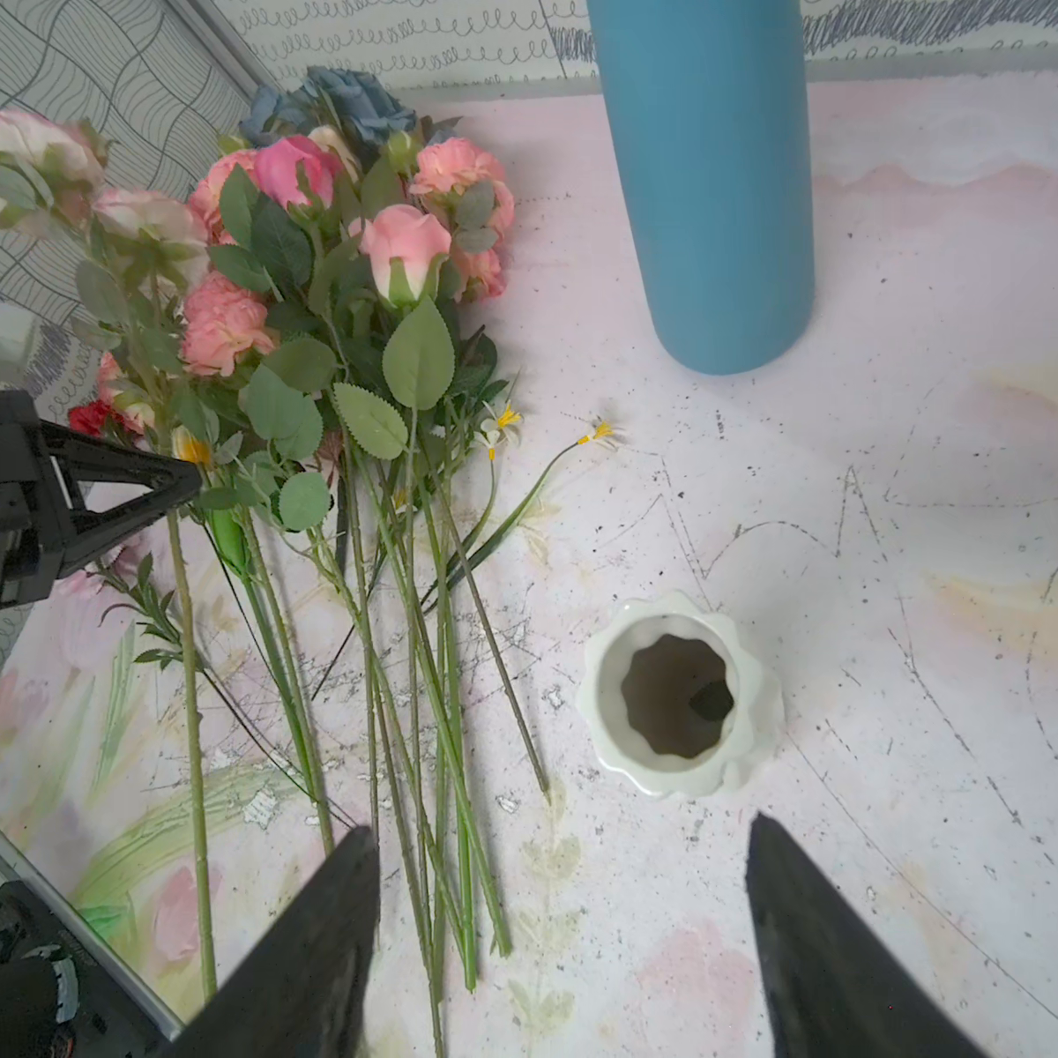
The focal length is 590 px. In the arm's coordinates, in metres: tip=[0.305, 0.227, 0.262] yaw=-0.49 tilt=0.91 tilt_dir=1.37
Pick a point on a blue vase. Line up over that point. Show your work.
Blue vase: pixel (701, 68)
Going straight down, the gripper lands at: (720, 806)
Offset right in the picture ≈ 0.036 m (as if seen from straight overhead; perspective puts the point's pixel left of the landing spot)
Offset up in the picture ≈ 0.231 m
Picture right, in the arm's axes = (cos(yaw), sin(yaw)) = (cos(-0.49), sin(-0.49)) = (0.882, -0.471)
Picture up, in the arm's axes = (-sin(yaw), cos(yaw)) = (0.471, 0.882)
Move = offset right × picture right + offset up × picture up = 0.036 × (0.882, -0.471) + 0.231 × (0.471, 0.882) = (0.141, 0.187) m
Target = tip + move = (0.305, 0.227) + (0.141, 0.187) = (0.446, 0.414) m
Distance to move = √(0.141² + 0.187²) = 0.234 m
Lined up to begin with (within 0.02 m)? 0.234 ≥ 0.02, so no
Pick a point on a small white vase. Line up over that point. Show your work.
Small white vase: pixel (648, 619)
Going straight down, the gripper lands at: (720, 806)
Offset right in the picture ≈ 0.002 m
Offset up in the picture ≈ 0.051 m
Picture right, in the arm's axes = (cos(yaw), sin(yaw)) = (cos(-0.49), sin(-0.49)) = (0.882, -0.471)
Picture up, in the arm's axes = (-sin(yaw), cos(yaw)) = (0.471, 0.882)
Move = offset right × picture right + offset up × picture up = 0.002 × (0.882, -0.471) + 0.051 × (0.471, 0.882) = (0.026, 0.044) m
Target = tip + move = (0.305, 0.227) + (0.026, 0.044) = (0.331, 0.271) m
Distance to move = √(0.026² + 0.044²) = 0.051 m
Lined up to begin with (within 0.02 m)? 0.051 ≥ 0.02, so no
